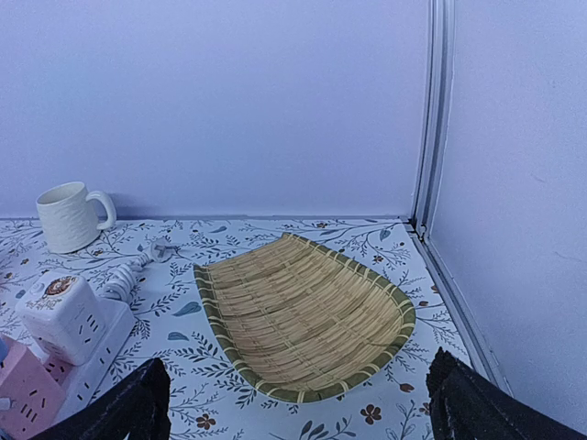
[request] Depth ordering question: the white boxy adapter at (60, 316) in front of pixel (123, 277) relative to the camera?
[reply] Yes.
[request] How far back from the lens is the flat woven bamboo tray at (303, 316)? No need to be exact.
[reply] Approx. 29 centimetres.
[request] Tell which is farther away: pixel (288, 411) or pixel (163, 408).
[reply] Pixel (288, 411).
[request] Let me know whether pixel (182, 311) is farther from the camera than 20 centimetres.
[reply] Yes.
